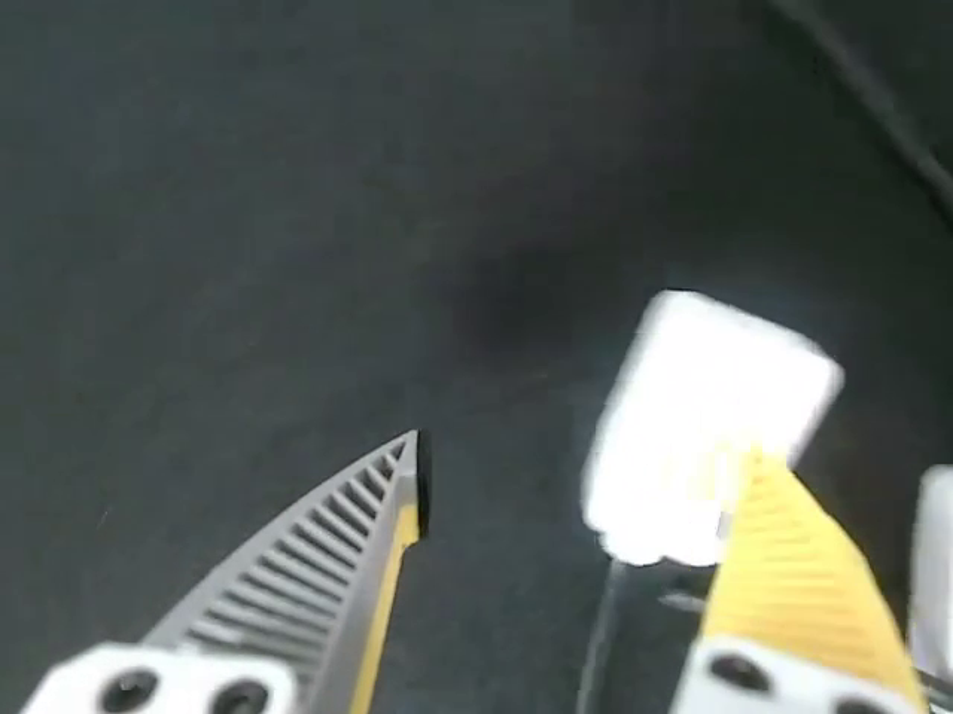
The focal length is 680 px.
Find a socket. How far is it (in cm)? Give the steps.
Position in the image: (702, 417)
Edge pixels: (653, 561), (756, 318)
Size in pixels = √((756 - 653)² + (561 - 318)²) = 264 px
Physical size ≈ 5.5 cm
Depth = focal length × physical size / size in pixels = 680 × 5.5 / 264 = 14.2 cm
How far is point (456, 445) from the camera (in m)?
0.154
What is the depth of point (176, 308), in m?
0.157
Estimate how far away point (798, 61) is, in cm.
13.2
